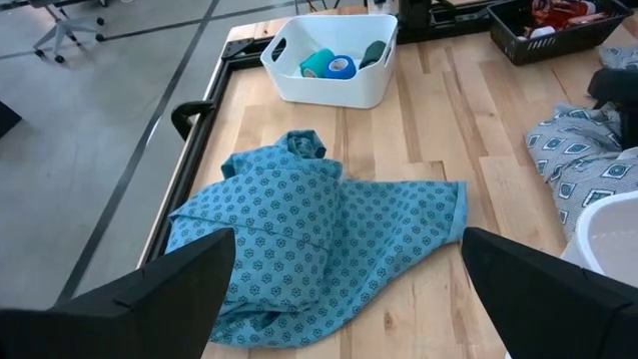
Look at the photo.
additional distance the spot at column 127, row 102 beyond the spot at column 140, row 166	0.437 metres.
additional distance the spot at column 588, row 141 beyond the spot at column 168, row 299	0.252 metres.
additional distance the spot at column 29, row 109 beyond the spot at column 77, row 298	2.397 metres.
